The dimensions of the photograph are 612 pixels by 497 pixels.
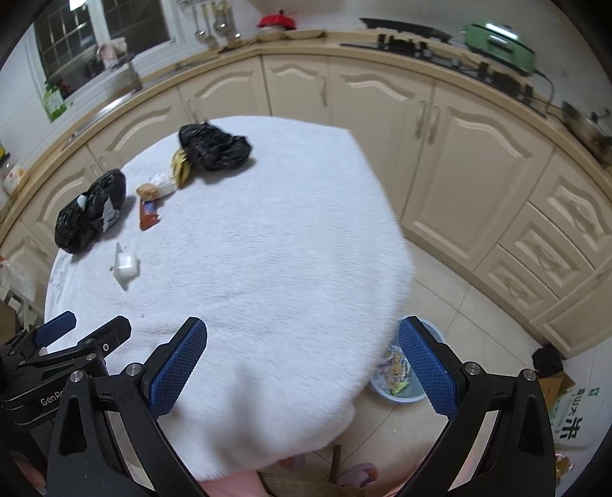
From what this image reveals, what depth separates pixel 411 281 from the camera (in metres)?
0.194

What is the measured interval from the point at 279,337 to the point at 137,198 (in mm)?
311

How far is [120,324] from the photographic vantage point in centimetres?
13.5

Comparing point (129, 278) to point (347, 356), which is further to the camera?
point (129, 278)

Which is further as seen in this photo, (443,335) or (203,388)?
(443,335)

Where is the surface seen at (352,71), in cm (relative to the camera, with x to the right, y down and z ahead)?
(17.9, -62.1, 63.4)

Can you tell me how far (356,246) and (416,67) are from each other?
0.654 metres

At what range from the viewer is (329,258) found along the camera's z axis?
0.204m

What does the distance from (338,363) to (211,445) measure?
11.6 centimetres

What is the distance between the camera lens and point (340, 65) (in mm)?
645

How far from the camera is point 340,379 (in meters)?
0.147

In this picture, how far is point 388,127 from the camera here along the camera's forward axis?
2.341 ft

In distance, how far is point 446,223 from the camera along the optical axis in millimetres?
796

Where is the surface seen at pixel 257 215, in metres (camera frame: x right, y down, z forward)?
(-0.045, -0.037, 0.243)

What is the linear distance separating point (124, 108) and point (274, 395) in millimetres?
998

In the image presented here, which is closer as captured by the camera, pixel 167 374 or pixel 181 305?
pixel 167 374

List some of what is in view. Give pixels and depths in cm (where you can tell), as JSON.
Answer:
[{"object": "blue bin", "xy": [406, 382], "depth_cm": 66.8}, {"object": "printed bag", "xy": [570, 413]}]

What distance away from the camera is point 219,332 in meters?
0.175
